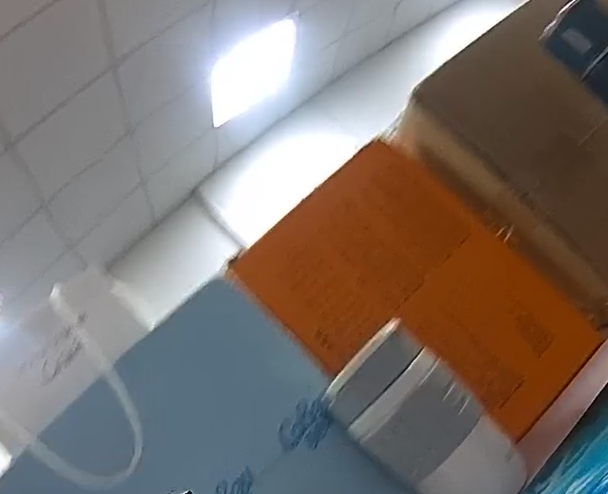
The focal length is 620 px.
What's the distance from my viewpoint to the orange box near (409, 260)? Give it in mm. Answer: Maybe 528 millimetres.
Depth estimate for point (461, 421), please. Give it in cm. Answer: I'd say 38.3 centimetres.
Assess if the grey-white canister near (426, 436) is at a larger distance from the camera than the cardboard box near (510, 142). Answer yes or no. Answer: No.
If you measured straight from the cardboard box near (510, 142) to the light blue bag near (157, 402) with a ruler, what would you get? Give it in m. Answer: I get 0.346 metres.
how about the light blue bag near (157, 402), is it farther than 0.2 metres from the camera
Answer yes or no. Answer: Yes.
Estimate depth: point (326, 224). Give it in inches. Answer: 21.3 inches or so.
